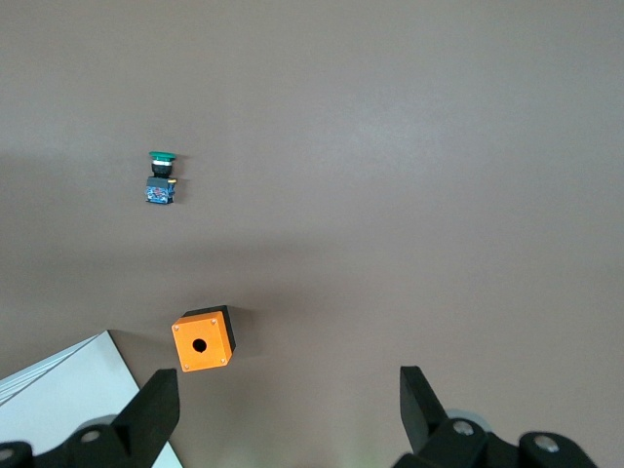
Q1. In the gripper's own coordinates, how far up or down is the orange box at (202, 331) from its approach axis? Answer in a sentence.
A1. Move 13.4 cm down.

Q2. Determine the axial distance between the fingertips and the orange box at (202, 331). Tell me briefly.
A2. About 39.8 cm along the axis.

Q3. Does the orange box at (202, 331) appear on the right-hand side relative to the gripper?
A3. No.

